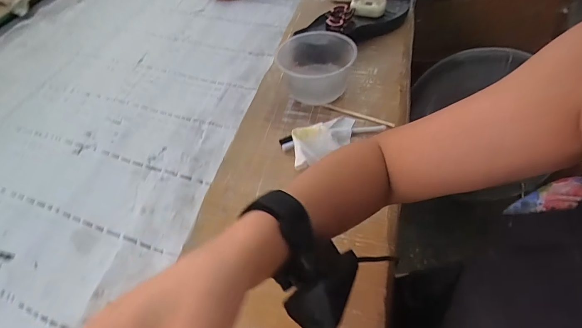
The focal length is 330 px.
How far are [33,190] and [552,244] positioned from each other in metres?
0.698

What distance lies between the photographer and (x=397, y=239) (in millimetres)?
421

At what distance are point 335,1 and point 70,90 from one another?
2.166 ft

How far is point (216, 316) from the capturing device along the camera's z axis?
6.33 inches

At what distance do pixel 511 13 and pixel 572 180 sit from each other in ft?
4.044

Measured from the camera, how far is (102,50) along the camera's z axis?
0.839 meters

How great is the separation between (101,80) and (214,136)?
1.181 ft

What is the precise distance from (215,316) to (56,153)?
0.611 m

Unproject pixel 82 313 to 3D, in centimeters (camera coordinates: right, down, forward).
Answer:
(-27.0, 19.3, 42.6)

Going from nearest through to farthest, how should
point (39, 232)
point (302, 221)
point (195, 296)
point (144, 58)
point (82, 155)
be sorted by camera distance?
1. point (195, 296)
2. point (302, 221)
3. point (39, 232)
4. point (82, 155)
5. point (144, 58)

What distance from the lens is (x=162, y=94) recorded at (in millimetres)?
702

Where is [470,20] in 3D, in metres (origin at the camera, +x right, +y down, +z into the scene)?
(0.624, -0.499, 1.147)

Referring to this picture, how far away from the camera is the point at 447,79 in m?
1.082

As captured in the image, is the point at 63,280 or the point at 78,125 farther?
the point at 78,125

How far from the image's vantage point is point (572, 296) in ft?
0.621

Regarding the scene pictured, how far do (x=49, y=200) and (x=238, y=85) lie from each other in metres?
0.402

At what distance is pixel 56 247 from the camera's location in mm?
487

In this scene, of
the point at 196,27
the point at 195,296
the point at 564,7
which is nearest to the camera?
the point at 195,296

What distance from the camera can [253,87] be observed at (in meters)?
0.700

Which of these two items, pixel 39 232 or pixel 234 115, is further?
pixel 234 115

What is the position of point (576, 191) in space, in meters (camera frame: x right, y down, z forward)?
(0.202, 0.020, 0.233)

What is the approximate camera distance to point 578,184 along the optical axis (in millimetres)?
238
